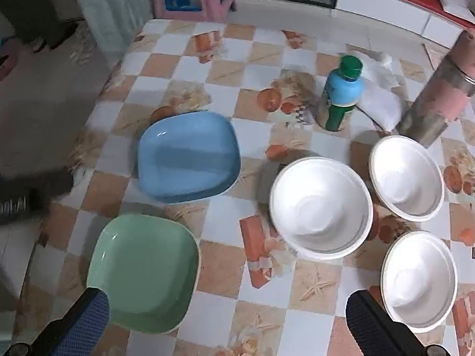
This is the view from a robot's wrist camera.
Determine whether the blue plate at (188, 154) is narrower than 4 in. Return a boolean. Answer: False
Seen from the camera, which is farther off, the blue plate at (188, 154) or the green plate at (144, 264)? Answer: It's the blue plate.
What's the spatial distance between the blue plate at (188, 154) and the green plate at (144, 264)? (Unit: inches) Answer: About 6.7 in.
